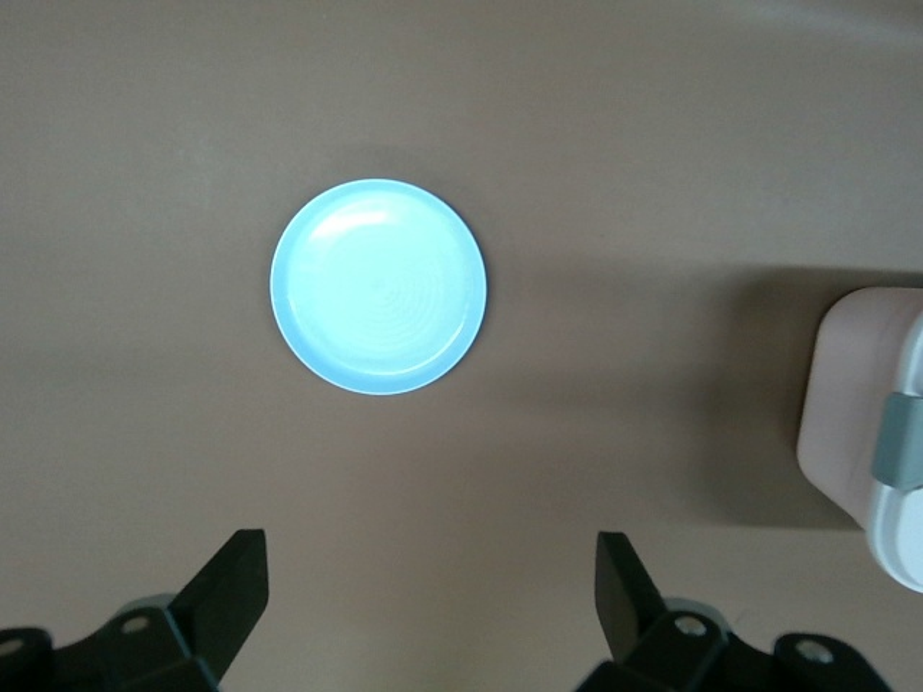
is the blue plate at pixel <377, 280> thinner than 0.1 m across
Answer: No
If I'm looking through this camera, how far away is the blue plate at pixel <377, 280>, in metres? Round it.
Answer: It's 0.49 m away.
